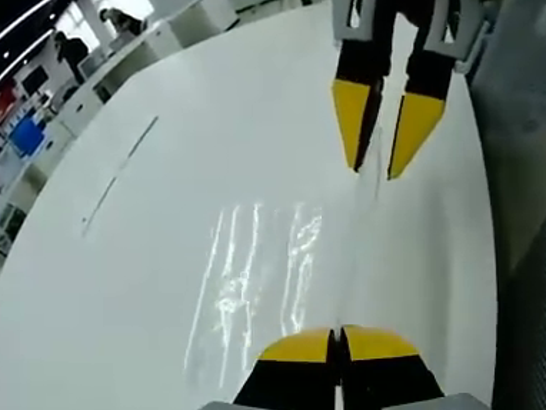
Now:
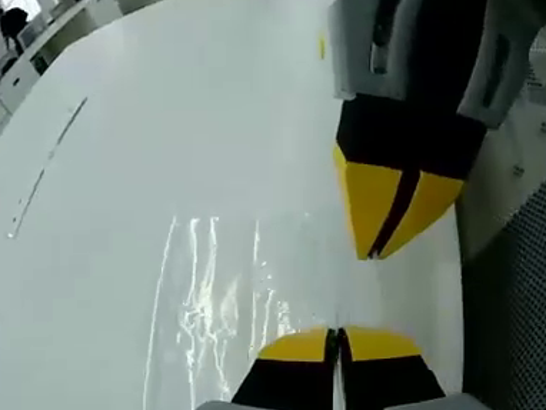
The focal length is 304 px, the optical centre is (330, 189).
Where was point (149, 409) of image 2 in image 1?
[179, 381]
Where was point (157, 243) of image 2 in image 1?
[210, 236]
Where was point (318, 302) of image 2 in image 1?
[349, 284]
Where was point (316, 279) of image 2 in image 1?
[349, 264]
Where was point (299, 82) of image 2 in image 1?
hidden
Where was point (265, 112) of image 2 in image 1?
[313, 126]
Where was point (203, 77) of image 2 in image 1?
[259, 99]
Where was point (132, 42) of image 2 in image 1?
[192, 70]
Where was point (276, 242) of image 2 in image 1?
[316, 233]
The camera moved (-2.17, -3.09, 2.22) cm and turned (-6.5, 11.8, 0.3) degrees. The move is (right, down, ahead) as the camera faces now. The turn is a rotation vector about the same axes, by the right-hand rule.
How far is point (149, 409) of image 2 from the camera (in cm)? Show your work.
Match in image 1: (179, 381)
Lens distortion: too large to triangulate
Estimated depth ≈ 15.3 cm
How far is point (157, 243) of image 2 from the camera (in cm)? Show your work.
Match in image 1: (210, 236)
Lens distortion: too large to triangulate
Estimated depth ≈ 23.0 cm
